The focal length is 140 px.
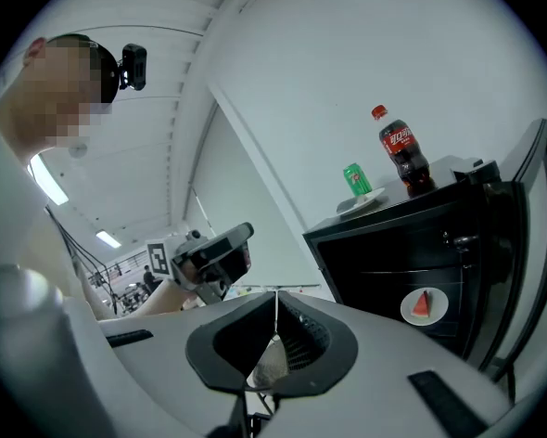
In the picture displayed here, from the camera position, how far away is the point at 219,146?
1.379 m

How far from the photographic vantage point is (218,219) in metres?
1.899

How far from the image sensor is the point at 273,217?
117.1 centimetres

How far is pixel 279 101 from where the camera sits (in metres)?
0.643

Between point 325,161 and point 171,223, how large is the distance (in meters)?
4.259

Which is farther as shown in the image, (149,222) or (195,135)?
(149,222)

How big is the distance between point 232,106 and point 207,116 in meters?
0.766

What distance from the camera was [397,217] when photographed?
16.8 cm

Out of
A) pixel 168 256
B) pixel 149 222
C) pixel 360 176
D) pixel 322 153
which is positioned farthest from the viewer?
pixel 149 222

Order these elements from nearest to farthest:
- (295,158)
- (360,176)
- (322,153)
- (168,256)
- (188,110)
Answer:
(168,256), (360,176), (322,153), (295,158), (188,110)

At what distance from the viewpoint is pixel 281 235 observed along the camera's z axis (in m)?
1.174

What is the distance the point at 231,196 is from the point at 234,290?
1695 millimetres

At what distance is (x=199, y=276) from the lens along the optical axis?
0.213 meters

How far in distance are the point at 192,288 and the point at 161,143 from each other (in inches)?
90.55

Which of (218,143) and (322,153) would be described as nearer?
(322,153)

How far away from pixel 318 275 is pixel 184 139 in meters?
2.111

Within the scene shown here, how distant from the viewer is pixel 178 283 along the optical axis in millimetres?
183

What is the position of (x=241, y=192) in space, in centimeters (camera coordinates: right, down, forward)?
(-31.4, -26.1, 135.3)

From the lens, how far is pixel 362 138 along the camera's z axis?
0.469 metres

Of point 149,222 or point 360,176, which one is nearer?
point 360,176

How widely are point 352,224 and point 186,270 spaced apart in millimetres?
298

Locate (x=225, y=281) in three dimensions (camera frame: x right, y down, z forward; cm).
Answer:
(-9.0, 11.7, 24.1)

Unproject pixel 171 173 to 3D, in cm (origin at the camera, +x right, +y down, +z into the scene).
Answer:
(-172.8, -79.5, 204.8)
